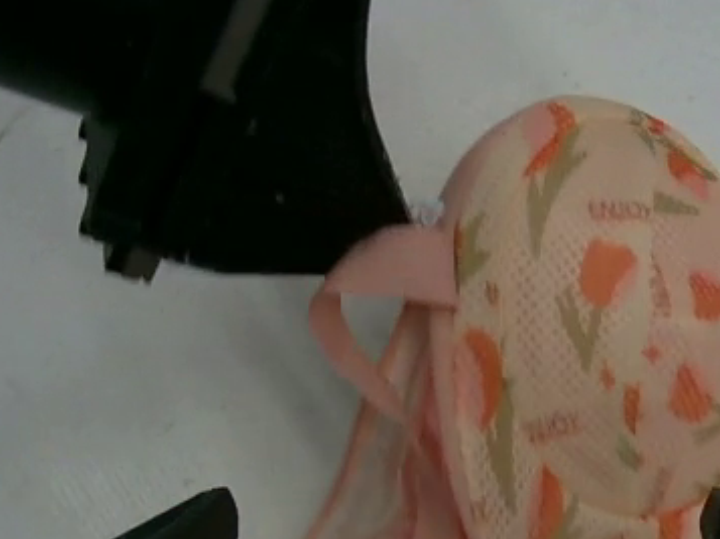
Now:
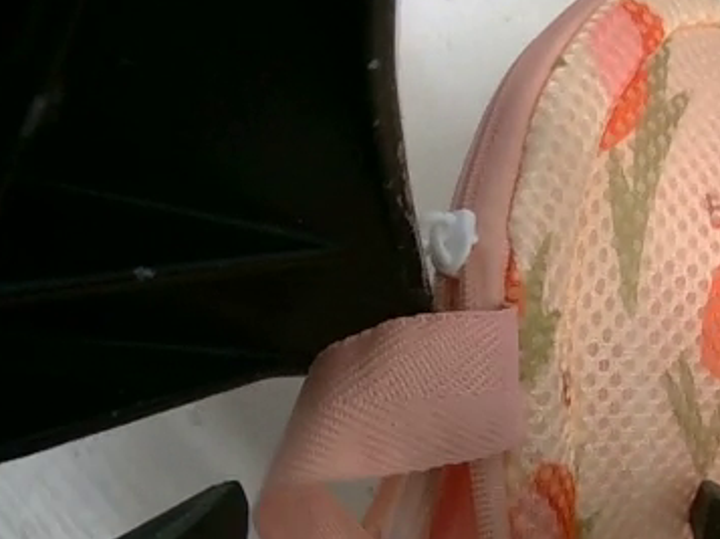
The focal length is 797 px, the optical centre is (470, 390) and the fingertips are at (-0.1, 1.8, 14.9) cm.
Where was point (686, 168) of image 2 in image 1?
[578, 188]
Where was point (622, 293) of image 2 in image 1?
[530, 248]
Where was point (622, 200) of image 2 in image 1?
[534, 200]
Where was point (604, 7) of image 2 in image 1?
[536, 107]
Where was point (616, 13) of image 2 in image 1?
[543, 110]
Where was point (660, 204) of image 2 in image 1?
[558, 204]
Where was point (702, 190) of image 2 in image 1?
[587, 200]
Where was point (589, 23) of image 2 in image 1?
[524, 114]
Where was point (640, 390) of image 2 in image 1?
[541, 304]
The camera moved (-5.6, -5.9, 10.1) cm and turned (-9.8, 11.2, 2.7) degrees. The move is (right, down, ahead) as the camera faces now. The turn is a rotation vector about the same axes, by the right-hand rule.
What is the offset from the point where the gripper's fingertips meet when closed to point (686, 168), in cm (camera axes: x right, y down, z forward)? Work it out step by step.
Same point in image 1: (578, 188)
Lens distortion: small
Without the rotation = (578, 188) rotated by (9.8, -11.2, -2.7) degrees = (409, 35)
Disparity in x = 409 - 686 = -277 px
Pixels from centre = 409 - 470 = -61 px
Depth = (focal length * move right - pixels from centre * move ahead) / disparity = (797 * (-5.6) - (-61) * 10.1) / (-277) = (-4463.2 - (-616.1)) / (-277) = -3847.1 / (-277) = 13.9 cm
Right of the camera = (x - centre x) * depth / focal length = (686 - 470) * 13.9 / 797 = 3.8 cm
Down from the camera = (y - centre y) * depth / focal length = (168 - 390) * 13.9 / 797 = -3.9 cm
From the fingertips = (right, down, depth) - fingertips = (3.8, -3.9, 13.9) - (-0.1, 1.8, 14.9) = (3.9, -5.7, -1.0) cm
Between the fingers? no
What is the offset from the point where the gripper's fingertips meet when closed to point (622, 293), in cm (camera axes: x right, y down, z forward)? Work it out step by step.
Same point in image 1: (530, 248)
Lens distortion: small
Without the rotation = (530, 248) rotated by (9.8, -11.2, -2.7) degrees = (362, 101)
Disparity in x = 362 - 622 = -260 px
Pixels from centre = 362 - 470 = -108 px
Depth = (focal length * move right - pixels from centre * move ahead) / disparity = (797 * (-5.6) - (-108) * 10.1) / (-260) = (-4463.2 - (-1090.8)) / (-260) = -3372.4 / (-260) = 13.0 cm
Right of the camera = (x - centre x) * depth / focal length = (622 - 470) * 13.0 / 797 = 2.5 cm
Down from the camera = (y - centre y) * depth / focal length = (293 - 390) * 13.0 / 797 = -1.6 cm
From the fingertips = (right, down, depth) - fingertips = (2.5, -1.6, 13.0) - (-0.1, 1.8, 14.9) = (2.6, -3.4, -1.9) cm
Between the fingers? no
